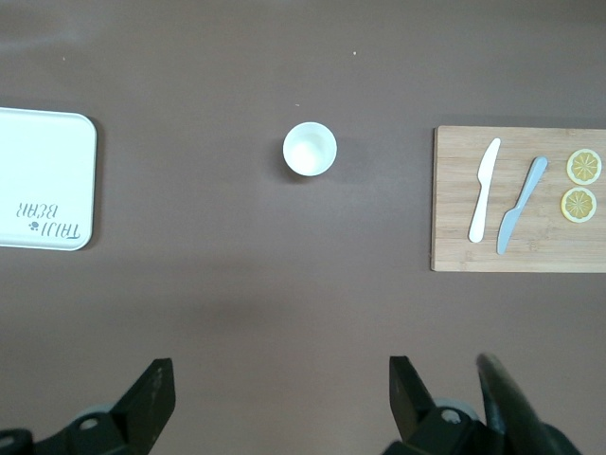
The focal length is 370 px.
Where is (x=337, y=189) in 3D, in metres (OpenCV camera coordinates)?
(0.053, -0.066, 0.607)

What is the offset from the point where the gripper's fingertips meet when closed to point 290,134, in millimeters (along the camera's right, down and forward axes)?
(-11, -197, 366)

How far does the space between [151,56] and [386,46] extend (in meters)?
0.384

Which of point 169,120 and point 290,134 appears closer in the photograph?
point 290,134

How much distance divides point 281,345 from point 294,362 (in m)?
0.037

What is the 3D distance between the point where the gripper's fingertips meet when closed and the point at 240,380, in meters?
0.499

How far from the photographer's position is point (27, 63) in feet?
1.915

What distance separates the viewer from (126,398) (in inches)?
4.64

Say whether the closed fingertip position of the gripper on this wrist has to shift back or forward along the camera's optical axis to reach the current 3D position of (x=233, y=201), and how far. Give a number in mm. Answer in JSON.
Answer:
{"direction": "forward", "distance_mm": 439}

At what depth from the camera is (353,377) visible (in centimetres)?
61.8

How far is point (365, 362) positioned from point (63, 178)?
583 mm

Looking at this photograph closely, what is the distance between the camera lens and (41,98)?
1.923 ft

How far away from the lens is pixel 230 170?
0.601 metres

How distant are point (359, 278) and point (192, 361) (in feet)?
1.020

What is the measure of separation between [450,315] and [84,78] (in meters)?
0.718

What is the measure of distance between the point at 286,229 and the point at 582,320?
1.749 feet

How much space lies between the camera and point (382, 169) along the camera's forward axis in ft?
1.994

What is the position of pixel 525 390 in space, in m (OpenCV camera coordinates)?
(0.380, 0.278, 0.626)

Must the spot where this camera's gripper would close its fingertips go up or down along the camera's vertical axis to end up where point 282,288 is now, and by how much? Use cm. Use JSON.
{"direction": "down", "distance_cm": 3.9}

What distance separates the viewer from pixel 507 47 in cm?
60.5

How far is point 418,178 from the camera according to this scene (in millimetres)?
610

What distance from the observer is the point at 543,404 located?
2.060 feet

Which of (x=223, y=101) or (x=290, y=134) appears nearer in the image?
(x=290, y=134)

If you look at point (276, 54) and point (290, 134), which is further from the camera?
point (276, 54)

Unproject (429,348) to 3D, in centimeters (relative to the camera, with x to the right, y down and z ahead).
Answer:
(21.1, 20.2, 61.9)
